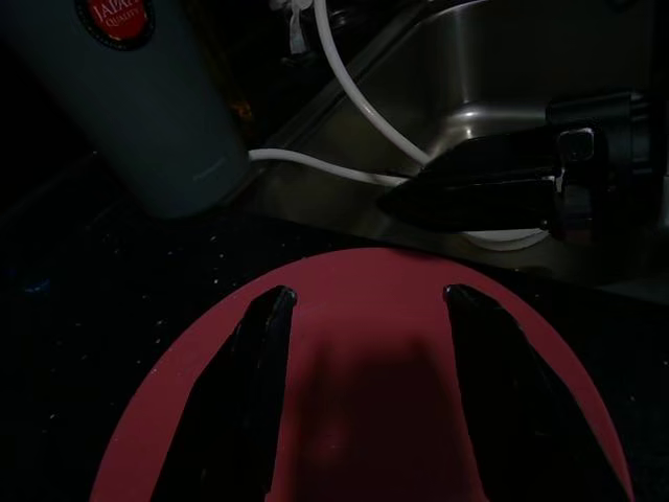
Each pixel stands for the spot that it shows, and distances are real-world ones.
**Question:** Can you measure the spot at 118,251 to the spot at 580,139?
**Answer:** 0.355 m

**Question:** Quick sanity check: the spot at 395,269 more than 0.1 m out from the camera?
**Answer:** yes

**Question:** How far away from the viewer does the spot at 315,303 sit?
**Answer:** 0.245 m

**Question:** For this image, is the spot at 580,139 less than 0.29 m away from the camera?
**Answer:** yes

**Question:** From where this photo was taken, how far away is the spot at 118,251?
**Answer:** 0.369 m

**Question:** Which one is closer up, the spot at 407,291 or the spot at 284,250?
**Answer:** the spot at 407,291

